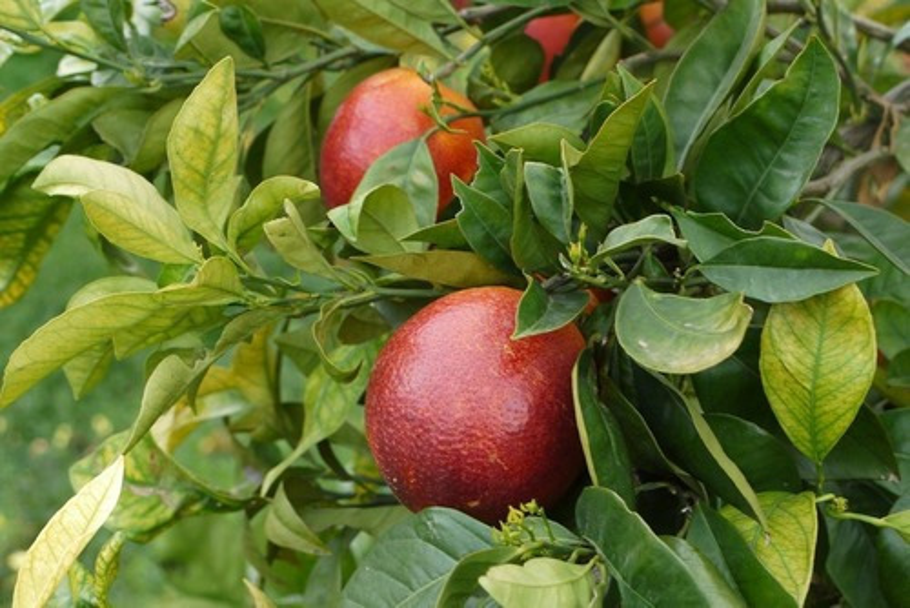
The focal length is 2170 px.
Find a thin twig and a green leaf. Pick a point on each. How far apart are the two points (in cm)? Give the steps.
Thin twig: pixel (845, 172), depth ≈ 87.6 cm
Green leaf: pixel (206, 153), depth ≈ 71.9 cm
Offset across the image ≈ 24.0 cm
Depth offset = 87.6 − 71.9 = 15.7 cm
Total distance = √(offset across the image² + depth offset²) = √(24.0² + 15.7²) = 28.7 cm
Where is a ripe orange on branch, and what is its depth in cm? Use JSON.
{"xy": [474, 408], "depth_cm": 70.1}
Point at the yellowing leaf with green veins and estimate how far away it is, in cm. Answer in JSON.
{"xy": [818, 366], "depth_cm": 69.0}
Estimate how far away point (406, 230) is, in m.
0.76
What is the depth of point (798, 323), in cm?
69.0
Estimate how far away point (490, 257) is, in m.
0.73
